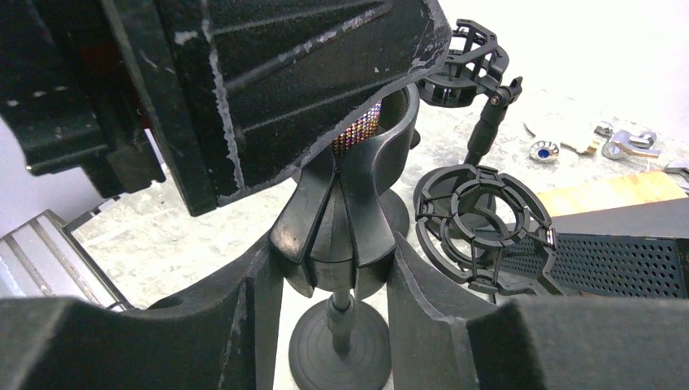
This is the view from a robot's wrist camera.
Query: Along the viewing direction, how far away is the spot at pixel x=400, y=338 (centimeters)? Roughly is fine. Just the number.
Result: 10
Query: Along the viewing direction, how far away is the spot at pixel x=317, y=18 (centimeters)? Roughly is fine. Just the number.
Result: 6
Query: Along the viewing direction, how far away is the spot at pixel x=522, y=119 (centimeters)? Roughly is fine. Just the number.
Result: 58
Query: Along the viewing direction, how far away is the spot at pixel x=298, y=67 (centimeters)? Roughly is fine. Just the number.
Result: 6
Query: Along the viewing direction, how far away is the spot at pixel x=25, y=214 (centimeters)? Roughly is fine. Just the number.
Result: 44
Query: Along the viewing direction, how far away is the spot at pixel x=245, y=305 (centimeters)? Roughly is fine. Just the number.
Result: 9
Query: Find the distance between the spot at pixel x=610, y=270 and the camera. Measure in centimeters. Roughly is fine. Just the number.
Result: 23
